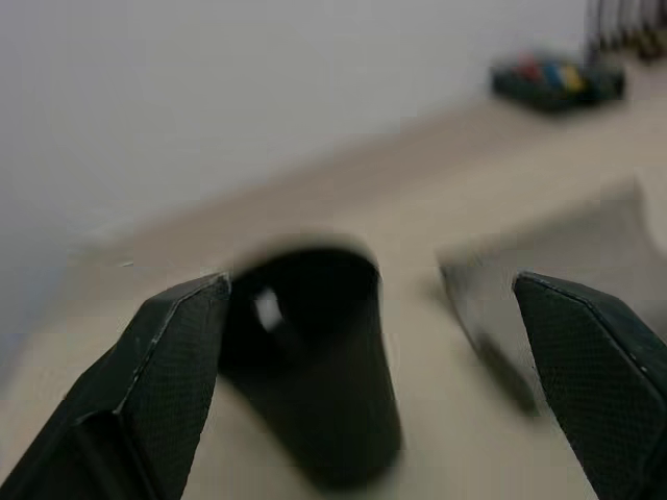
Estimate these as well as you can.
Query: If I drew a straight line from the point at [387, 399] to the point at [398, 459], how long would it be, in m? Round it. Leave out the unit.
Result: 0.04
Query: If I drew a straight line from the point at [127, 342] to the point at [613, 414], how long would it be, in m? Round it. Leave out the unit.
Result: 0.08
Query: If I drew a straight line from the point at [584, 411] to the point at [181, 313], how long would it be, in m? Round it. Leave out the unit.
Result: 0.08
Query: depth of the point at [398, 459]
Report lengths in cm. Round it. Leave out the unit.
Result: 21
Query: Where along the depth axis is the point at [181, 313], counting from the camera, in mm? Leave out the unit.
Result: 74
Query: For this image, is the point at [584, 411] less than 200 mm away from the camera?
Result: Yes
